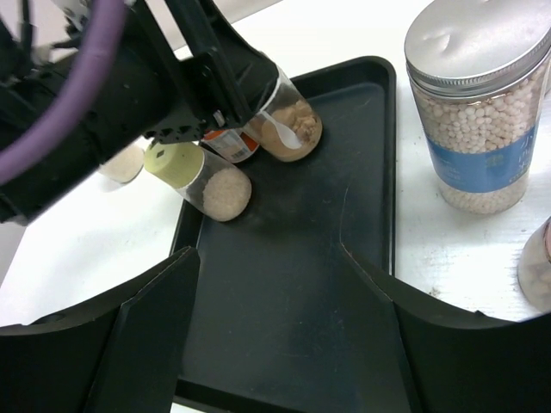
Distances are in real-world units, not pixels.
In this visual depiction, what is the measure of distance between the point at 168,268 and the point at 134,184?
1.443ft

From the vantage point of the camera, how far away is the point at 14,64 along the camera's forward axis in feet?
0.444

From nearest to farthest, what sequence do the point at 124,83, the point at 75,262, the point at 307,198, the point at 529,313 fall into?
the point at 124,83, the point at 529,313, the point at 307,198, the point at 75,262

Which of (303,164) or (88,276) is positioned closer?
(303,164)

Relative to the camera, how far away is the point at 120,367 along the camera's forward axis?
0.076 metres

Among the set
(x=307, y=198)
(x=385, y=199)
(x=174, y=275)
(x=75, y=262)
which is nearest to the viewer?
(x=174, y=275)

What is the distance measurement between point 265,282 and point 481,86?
240 mm

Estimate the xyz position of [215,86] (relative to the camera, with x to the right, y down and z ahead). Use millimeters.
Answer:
(-37, -74, 204)

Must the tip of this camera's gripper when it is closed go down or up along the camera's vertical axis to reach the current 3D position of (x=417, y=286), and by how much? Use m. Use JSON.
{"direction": "down", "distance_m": 0.039}

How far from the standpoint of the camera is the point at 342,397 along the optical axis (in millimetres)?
249

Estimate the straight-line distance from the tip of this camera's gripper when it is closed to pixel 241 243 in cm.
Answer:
21.2

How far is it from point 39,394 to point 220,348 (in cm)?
28.3

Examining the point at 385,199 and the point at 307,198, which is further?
the point at 307,198

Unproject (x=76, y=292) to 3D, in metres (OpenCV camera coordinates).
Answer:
(-0.287, 0.119, 0.479)

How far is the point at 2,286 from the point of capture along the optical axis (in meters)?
0.609

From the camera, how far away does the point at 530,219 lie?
23.4 centimetres

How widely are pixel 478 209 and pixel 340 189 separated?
11.7 centimetres

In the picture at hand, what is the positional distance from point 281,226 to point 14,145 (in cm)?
23.6

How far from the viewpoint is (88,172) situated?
0.176m

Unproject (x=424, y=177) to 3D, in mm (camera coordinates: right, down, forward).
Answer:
(125, -27, 285)

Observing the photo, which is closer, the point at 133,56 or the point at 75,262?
the point at 133,56

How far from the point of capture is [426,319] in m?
0.068

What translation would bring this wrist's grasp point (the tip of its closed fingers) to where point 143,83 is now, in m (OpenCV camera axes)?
(-0.071, -0.091, 0.042)

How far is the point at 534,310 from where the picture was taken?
21.4 centimetres

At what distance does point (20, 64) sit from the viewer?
14.0cm

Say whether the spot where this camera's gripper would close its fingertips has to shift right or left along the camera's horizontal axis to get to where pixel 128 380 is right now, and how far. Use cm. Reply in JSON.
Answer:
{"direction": "left", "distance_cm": 3.0}

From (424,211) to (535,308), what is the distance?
0.098 meters
